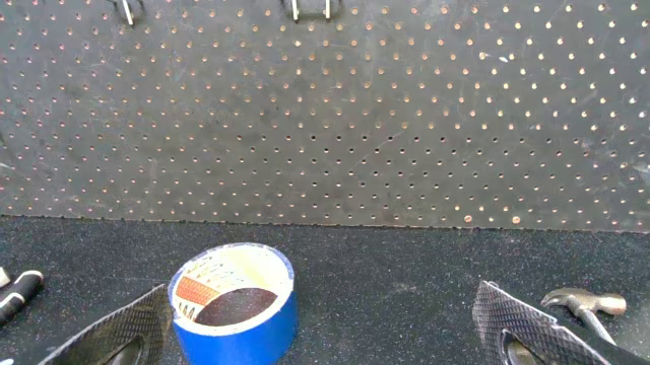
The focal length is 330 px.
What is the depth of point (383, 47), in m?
0.299
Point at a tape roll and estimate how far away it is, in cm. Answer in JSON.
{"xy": [231, 294], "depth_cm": 29.6}
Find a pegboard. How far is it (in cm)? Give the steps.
Pixel: (407, 113)
Edges: (325, 19), (325, 224)
Apparent size = 224 - 19 = 205 px
Physical size ≈ 21.1 cm
Distance = focal length · physical size / apparent size = 330 · 21.1 / 205 = 34.0 cm
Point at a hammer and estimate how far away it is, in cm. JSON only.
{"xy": [583, 302], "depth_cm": 26.5}
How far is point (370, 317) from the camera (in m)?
0.274
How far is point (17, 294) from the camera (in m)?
0.288
